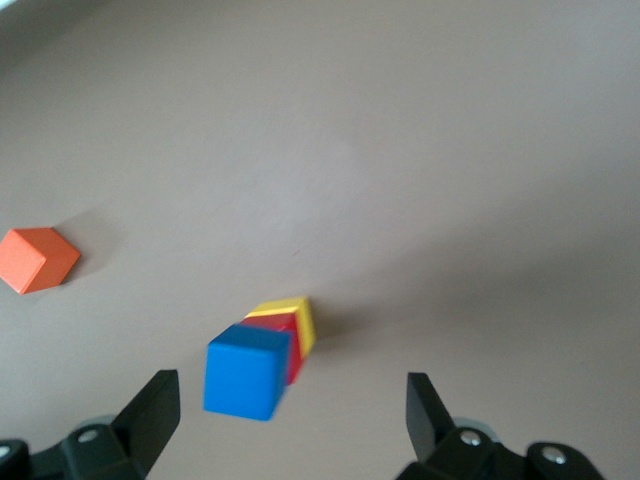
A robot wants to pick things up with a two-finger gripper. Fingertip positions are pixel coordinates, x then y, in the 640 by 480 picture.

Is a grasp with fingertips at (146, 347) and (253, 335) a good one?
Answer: No

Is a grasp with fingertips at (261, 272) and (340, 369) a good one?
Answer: No

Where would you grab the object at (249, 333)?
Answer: [[211, 320], [293, 409]]

